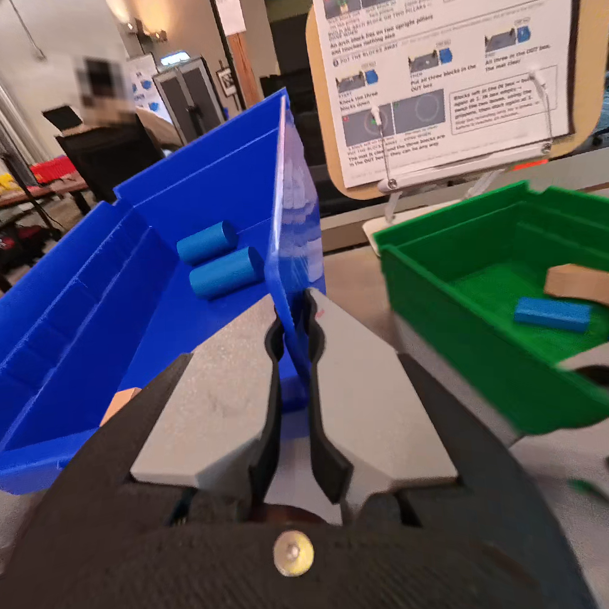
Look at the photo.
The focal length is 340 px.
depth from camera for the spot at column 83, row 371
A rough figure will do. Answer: Roughly 24 cm.
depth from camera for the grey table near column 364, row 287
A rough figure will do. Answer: Roughly 49 cm.
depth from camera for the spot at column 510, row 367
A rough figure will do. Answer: Roughly 25 cm.
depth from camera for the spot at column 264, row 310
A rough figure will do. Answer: Roughly 11 cm.
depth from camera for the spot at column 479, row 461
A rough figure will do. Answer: Roughly 7 cm.
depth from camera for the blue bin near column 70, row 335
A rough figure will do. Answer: Roughly 24 cm.
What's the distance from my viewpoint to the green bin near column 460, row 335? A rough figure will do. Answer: Estimated at 29 cm.
